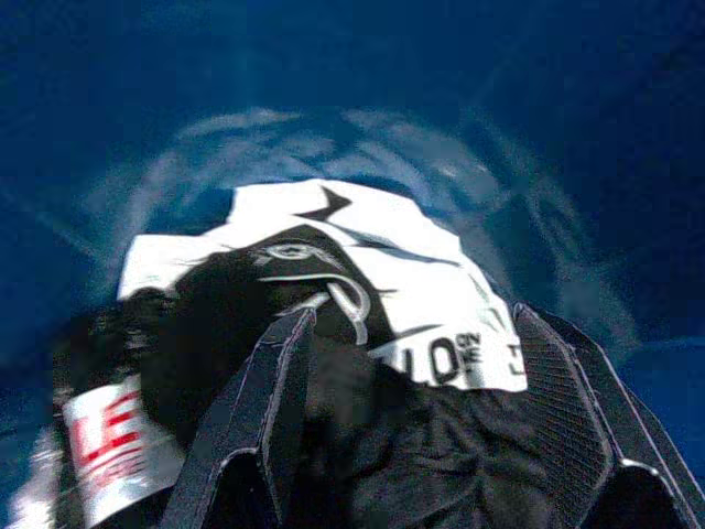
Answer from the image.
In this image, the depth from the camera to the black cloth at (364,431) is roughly 14 cm.
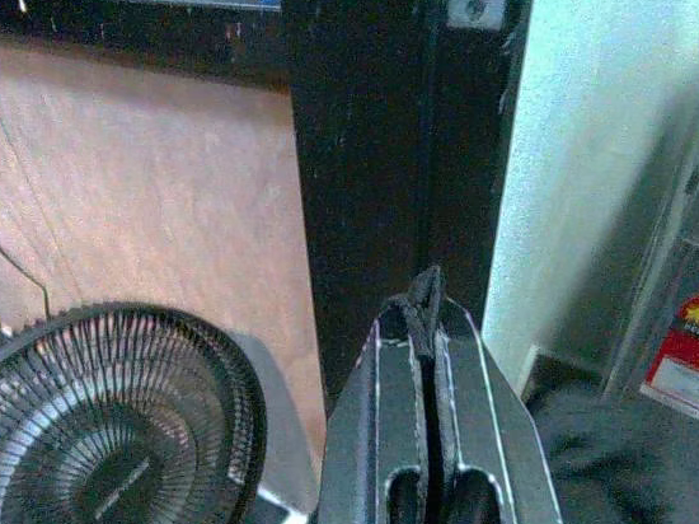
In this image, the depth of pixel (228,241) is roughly 56 cm.
